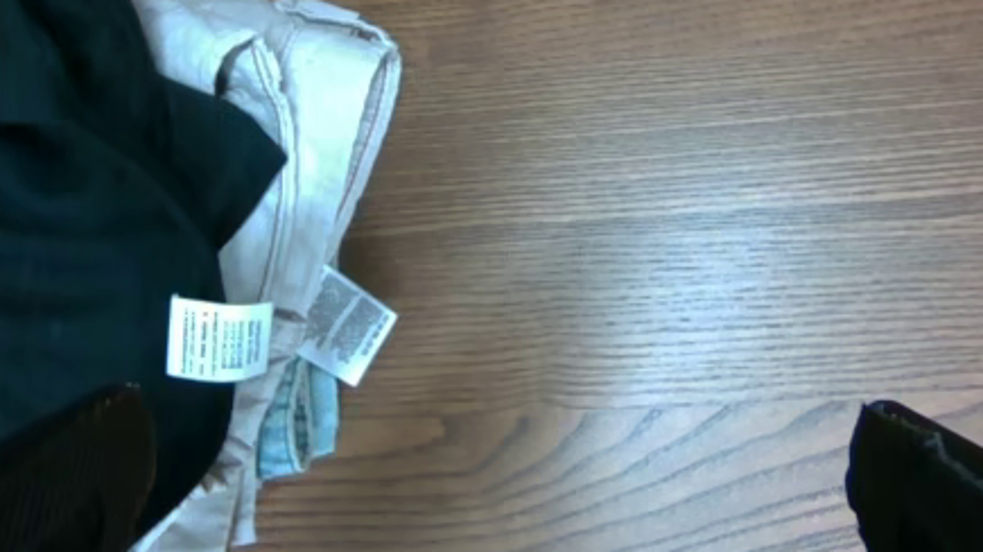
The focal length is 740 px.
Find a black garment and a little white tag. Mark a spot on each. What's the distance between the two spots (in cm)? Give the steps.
Black garment: pixel (23, 186), depth ~ 22.3 cm
Little white tag: pixel (220, 333), depth ~ 23.6 cm
Gap in the image plane ~ 7.3 cm
Depth gap = 23.6 - 22.3 = 1.3 cm
Total distance = sqrt(gap in the image plane**2 + depth gap**2) = sqrt(7.3**2 + 1.3**2) = 7.4 cm
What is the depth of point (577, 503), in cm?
33.4
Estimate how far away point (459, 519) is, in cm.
33.6
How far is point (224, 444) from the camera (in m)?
0.271
